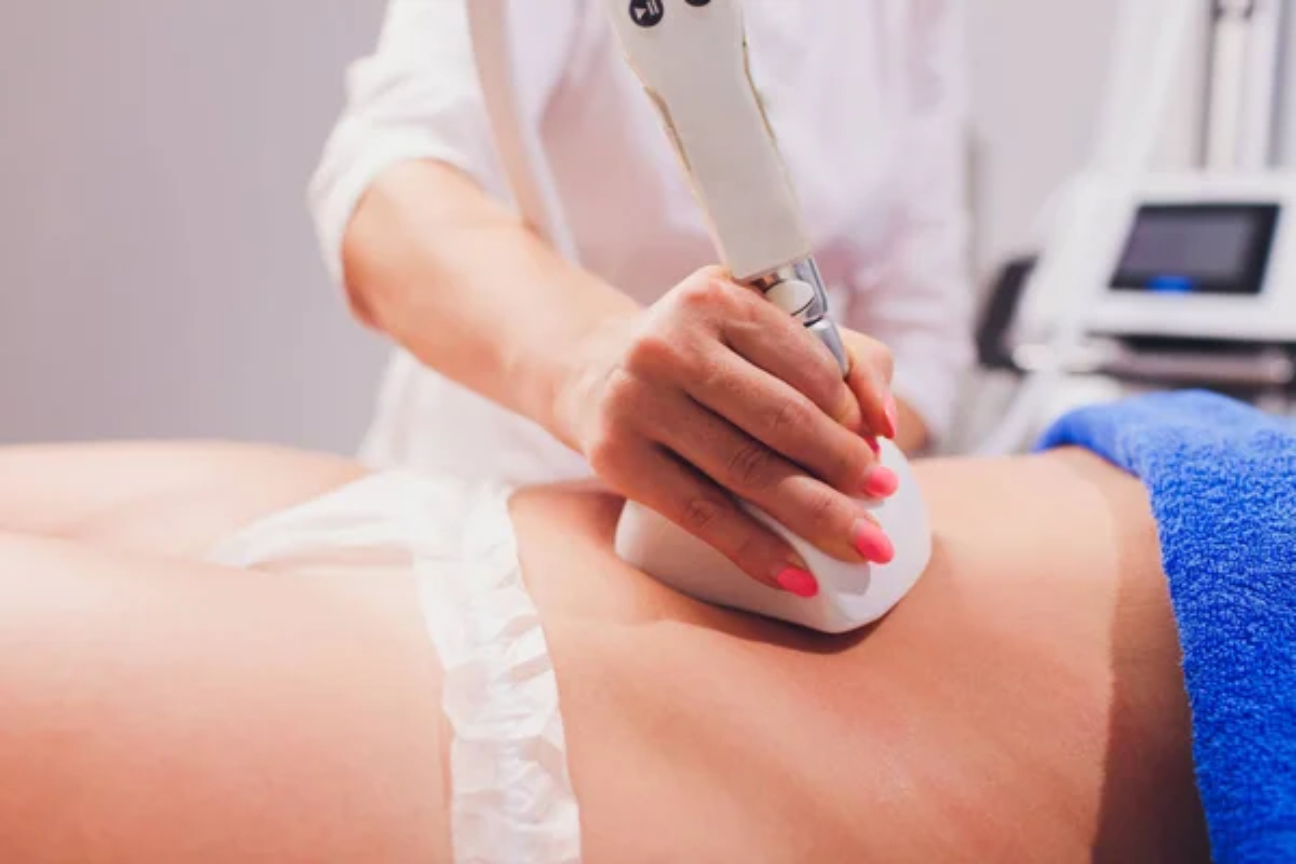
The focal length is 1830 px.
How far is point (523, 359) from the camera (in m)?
0.940
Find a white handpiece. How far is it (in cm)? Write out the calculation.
Location: (832, 575)
Edge pixels: (625, 560), (929, 558)
Size in the image = √((929 - 625)² + (560 - 558)²) = 304 px
Real size ≈ 14.0 cm
Distance from the camera = focal length · real size / size in the image = 1830 · 14.0 / 304 = 84.3 cm
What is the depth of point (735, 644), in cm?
82.4
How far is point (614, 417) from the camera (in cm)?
81.9
